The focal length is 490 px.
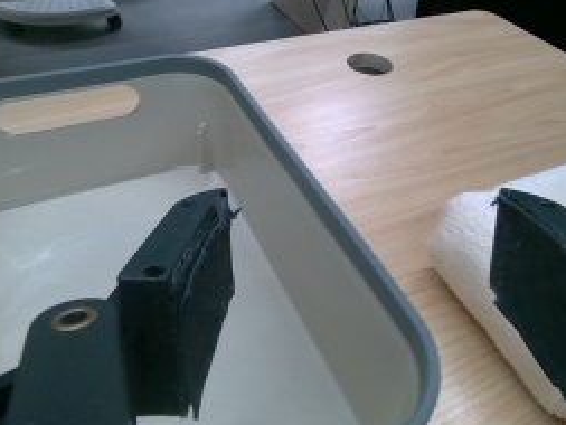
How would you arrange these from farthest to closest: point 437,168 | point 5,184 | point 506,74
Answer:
point 506,74, point 437,168, point 5,184

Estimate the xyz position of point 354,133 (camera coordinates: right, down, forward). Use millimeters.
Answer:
(62, -69, 416)

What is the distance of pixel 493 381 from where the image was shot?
25.6cm

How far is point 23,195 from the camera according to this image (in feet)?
1.076

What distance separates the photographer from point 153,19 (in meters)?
1.869

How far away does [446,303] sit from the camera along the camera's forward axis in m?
0.291

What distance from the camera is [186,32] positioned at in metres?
1.798

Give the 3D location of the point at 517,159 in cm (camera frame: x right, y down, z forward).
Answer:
(20.0, -4.5, 39.9)

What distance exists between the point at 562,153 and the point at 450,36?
23.2 centimetres

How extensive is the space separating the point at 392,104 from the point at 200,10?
5.623 ft

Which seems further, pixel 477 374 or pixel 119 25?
pixel 119 25

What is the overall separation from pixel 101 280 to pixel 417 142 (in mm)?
271

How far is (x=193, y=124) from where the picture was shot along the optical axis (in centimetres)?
34.5

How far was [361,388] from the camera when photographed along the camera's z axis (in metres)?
0.224

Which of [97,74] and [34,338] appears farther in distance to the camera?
[97,74]

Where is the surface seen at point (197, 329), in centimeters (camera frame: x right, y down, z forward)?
(-1.4, 1.9, 8.0)

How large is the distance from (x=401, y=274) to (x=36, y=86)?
249 millimetres

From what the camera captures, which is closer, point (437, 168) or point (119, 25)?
point (437, 168)

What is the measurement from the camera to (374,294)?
0.194 meters

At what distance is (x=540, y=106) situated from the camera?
1.516 feet

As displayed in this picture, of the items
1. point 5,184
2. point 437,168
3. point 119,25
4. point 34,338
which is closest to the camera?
point 34,338

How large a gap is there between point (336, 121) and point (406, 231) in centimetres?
13.8

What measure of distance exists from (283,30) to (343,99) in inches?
60.27
